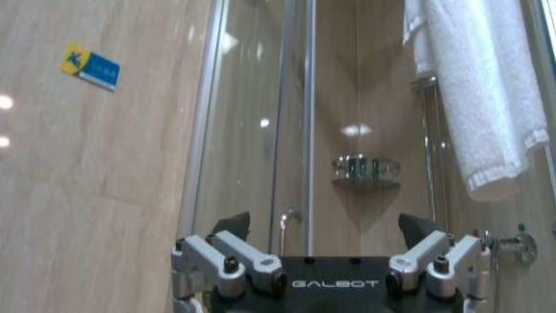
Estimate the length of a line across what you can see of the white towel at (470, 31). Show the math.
True span ≈ 19.6 cm
Edges: (414, 43), (522, 20)
Apparent span = sqrt((522 - 414)^2 + (43 - 20)^2) = 110 px
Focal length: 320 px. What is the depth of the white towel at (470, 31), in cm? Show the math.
Depth = focal length * true span / apparent span = 320 * 19.6 / 110 = 57.0 cm
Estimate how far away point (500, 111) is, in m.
0.473
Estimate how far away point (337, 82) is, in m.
1.510
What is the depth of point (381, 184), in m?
1.384
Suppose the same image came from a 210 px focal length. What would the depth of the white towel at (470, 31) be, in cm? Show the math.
Depth = focal length * true span / apparent span = 210 * 19.6 / 110 = 37.4 cm
